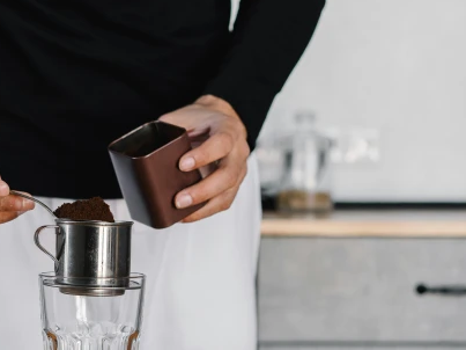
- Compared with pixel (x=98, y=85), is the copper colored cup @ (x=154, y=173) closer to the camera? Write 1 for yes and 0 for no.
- 1
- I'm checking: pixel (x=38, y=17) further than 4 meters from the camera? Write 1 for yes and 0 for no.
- 0
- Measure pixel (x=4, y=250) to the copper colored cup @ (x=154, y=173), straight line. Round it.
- The actual distance between pixel (x=4, y=250) and the copper colored cup @ (x=154, y=173) is close to 0.5 meters.
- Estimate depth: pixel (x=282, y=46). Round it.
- From where the picture was taken, pixel (x=282, y=46) is about 1.8 meters away.
